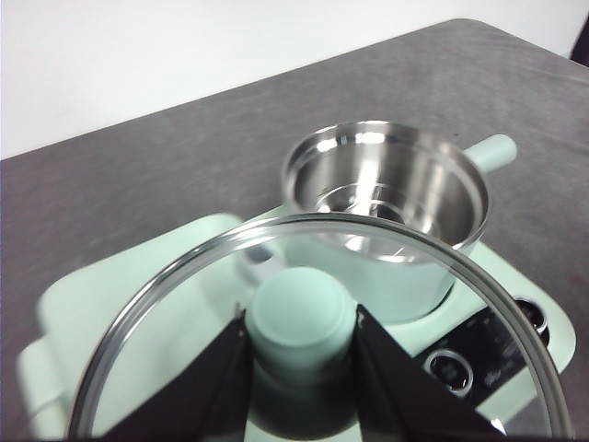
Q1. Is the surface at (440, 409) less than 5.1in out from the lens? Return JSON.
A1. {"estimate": true}

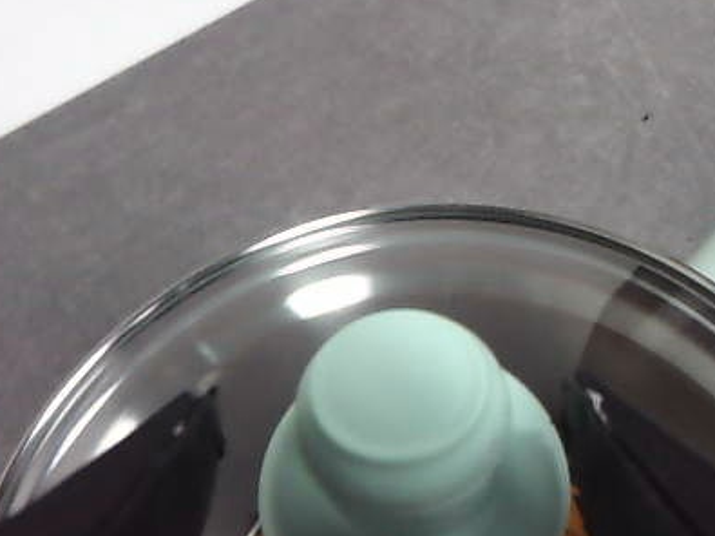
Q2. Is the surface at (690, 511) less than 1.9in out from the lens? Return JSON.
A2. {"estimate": false}

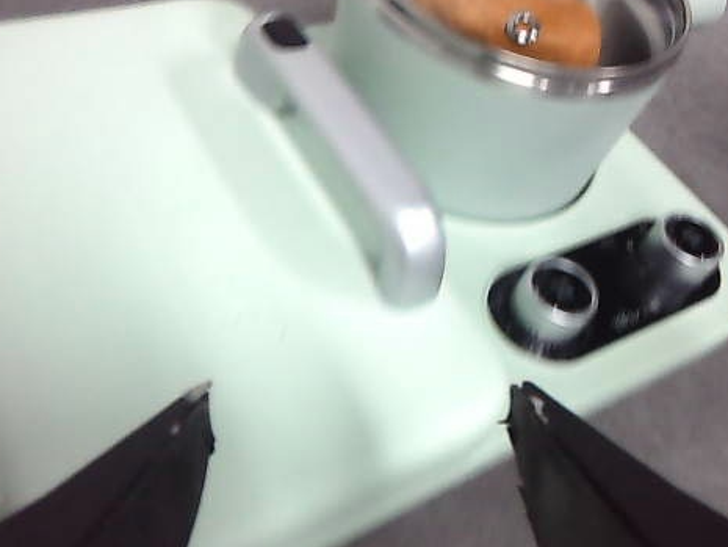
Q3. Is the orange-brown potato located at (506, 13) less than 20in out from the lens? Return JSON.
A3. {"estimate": true}

